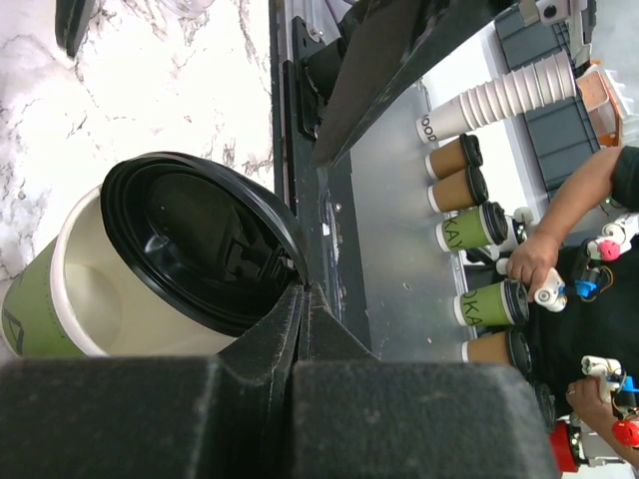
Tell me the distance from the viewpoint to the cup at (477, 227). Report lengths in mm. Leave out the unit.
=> 744
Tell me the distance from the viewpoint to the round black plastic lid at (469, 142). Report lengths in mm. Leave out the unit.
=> 819
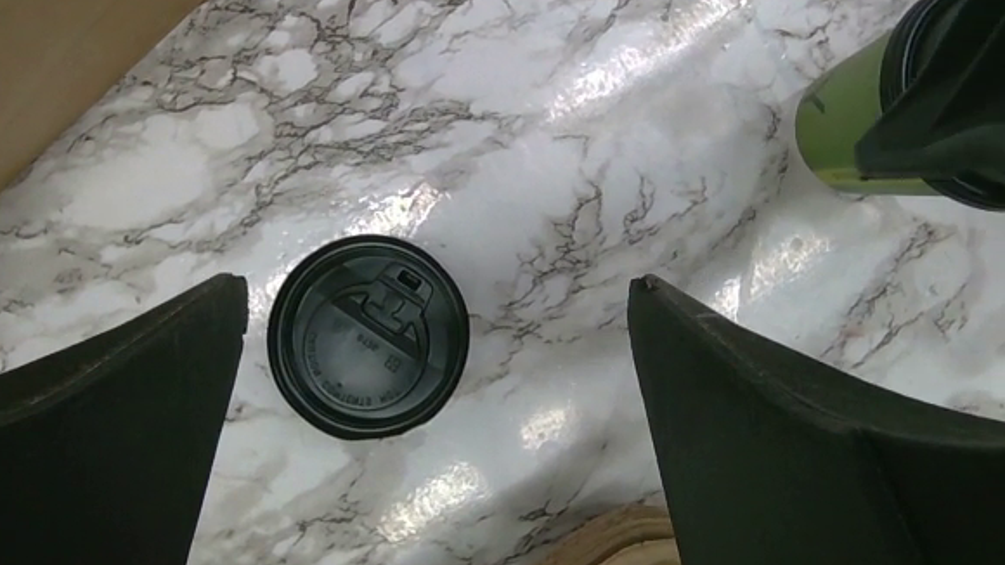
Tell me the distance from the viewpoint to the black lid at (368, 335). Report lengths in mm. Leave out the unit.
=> 320
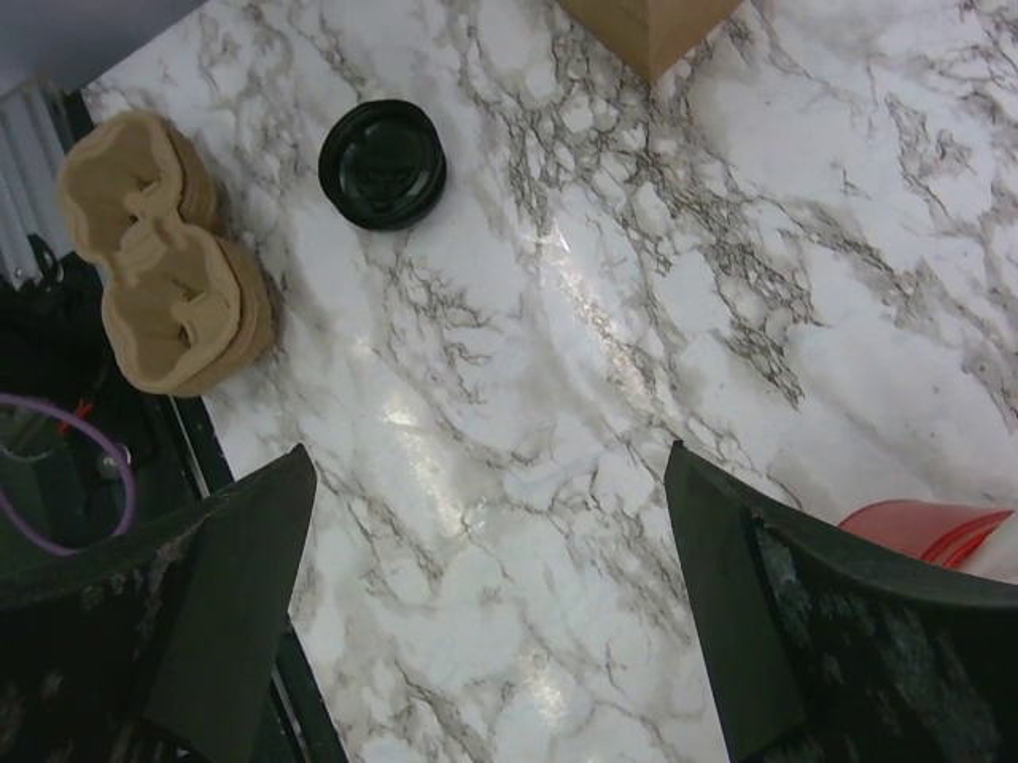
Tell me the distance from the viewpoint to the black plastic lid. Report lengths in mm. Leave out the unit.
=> 456
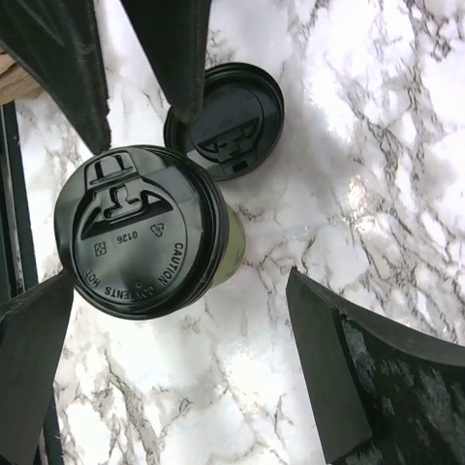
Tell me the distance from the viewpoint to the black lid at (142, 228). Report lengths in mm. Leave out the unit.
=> 174
